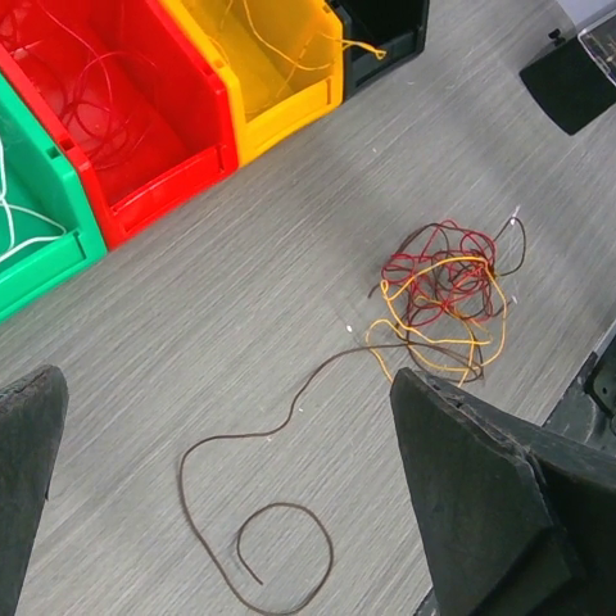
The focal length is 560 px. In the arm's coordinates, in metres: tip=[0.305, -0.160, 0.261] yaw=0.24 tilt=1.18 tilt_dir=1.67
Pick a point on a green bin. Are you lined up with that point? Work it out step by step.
Green bin: pixel (12, 288)
Going straight down, the gripper lands at: (123, 433)
Offset right in the picture ≈ -0.078 m
Offset up in the picture ≈ 0.082 m
Picture right, in the arm's axes = (cos(yaw), sin(yaw)) = (cos(0.24), sin(0.24)) = (0.971, 0.238)
Picture up, in the arm's axes = (-sin(yaw), cos(yaw)) = (-0.238, 0.971)
Move = offset right · picture right + offset up · picture up = -0.078 · (0.971, 0.238) + 0.082 · (-0.238, 0.971) = (-0.095, 0.061) m
New position = tip + move = (0.305, -0.160) + (-0.095, 0.061) = (0.210, -0.099) m
Distance to move = √((-0.095)² + 0.061²) = 0.113 m
Lined up (within 0.02 m)? 0.113 ≥ 0.02, so no
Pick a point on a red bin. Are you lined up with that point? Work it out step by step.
Red bin: pixel (153, 193)
Going straight down, the gripper lands at: (123, 433)
Offset right in the picture ≈ 0.003 m
Offset up in the picture ≈ 0.157 m
Picture right, in the arm's axes = (cos(yaw), sin(yaw)) = (cos(0.24), sin(0.24)) = (0.971, 0.238)
Picture up, in the arm's axes = (-sin(yaw), cos(yaw)) = (-0.238, 0.971)
Move = offset right · picture right + offset up · picture up = 0.003 · (0.971, 0.238) + 0.157 · (-0.238, 0.971) = (-0.034, 0.153) m
New position = tip + move = (0.305, -0.160) + (-0.034, 0.153) = (0.271, -0.007) m
Distance to move = √((-0.034)² + 0.153²) = 0.157 m
Lined up (within 0.02 m)? 0.157 ≥ 0.02, so no
